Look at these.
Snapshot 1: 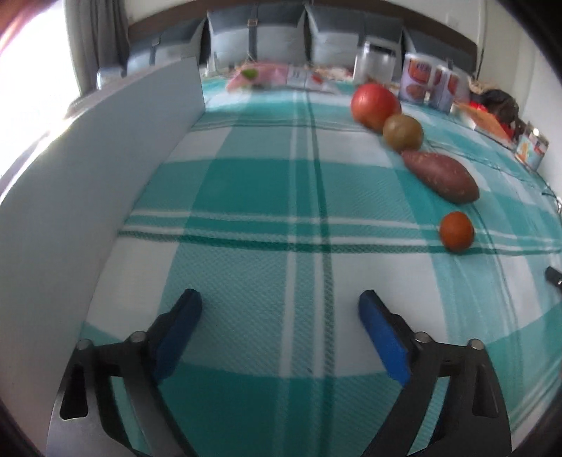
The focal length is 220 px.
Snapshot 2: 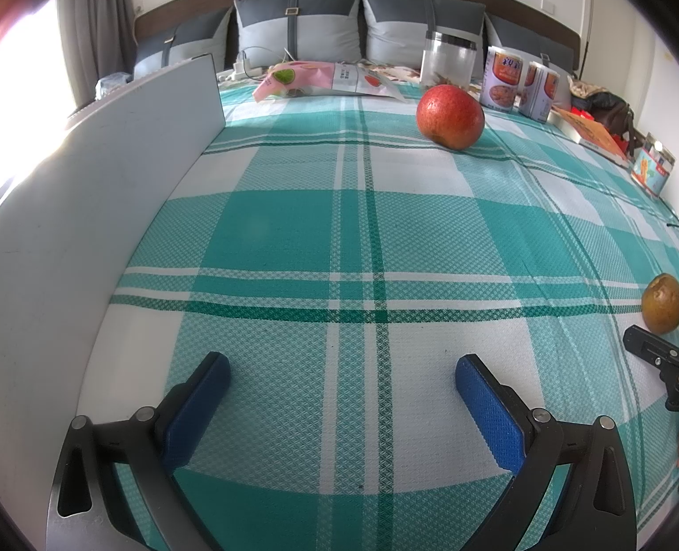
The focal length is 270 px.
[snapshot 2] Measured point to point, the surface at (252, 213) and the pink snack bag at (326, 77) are 28 cm apart.
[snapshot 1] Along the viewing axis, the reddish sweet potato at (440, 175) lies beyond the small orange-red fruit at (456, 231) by 4 cm.
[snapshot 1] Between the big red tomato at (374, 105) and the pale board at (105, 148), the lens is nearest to the pale board.
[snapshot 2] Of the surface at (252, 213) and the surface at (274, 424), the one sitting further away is the surface at (252, 213).
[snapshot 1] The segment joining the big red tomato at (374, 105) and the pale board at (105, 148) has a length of 28 cm.
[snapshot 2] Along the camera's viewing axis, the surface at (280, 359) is 11 cm out.
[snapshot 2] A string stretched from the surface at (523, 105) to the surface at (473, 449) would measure 57 cm.
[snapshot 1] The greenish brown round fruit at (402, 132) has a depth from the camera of 19 cm.
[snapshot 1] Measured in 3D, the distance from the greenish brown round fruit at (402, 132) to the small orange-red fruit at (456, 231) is 13 cm.
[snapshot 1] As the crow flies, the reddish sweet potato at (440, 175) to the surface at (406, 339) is 16 cm.
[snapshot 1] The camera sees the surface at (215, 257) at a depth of 13 cm.
